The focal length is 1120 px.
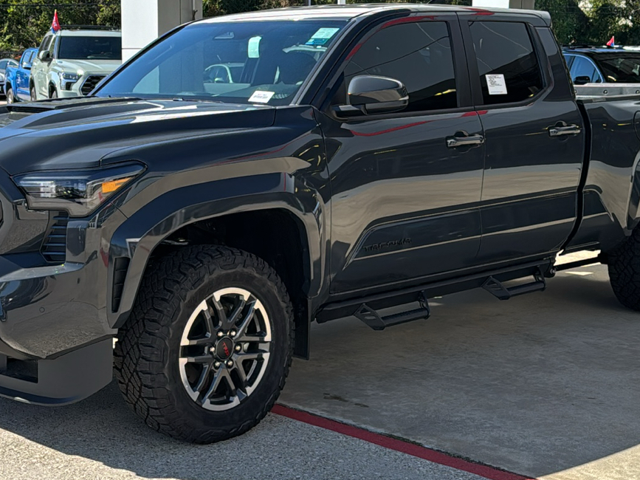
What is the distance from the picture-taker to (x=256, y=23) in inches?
242

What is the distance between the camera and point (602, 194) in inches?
273

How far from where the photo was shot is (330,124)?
5368 millimetres

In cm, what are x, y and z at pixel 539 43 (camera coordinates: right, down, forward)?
(130, -117, 673)

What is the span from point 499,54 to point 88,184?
2.93 metres

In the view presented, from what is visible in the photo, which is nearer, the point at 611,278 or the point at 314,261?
the point at 314,261

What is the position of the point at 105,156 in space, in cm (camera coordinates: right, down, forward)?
(-87, -34, 454)

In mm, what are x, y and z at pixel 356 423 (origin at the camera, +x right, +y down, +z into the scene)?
(172, 861, 5292)

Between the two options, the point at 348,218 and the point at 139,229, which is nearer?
the point at 139,229

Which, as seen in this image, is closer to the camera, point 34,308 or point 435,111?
point 34,308

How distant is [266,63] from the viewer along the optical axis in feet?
18.9

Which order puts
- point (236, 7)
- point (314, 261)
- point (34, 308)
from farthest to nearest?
point (236, 7)
point (314, 261)
point (34, 308)

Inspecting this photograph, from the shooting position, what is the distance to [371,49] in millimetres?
5732

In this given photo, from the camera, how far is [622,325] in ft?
24.1

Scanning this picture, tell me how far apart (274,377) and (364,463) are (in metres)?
0.62

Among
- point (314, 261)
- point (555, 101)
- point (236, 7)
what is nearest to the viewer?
point (314, 261)

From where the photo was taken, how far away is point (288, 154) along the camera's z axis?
5.14m

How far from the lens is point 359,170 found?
5.45 meters

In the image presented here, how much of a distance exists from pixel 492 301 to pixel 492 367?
5.84ft

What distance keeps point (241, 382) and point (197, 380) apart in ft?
0.70

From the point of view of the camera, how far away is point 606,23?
68677mm

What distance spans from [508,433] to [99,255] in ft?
6.72

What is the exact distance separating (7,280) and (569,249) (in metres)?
3.78
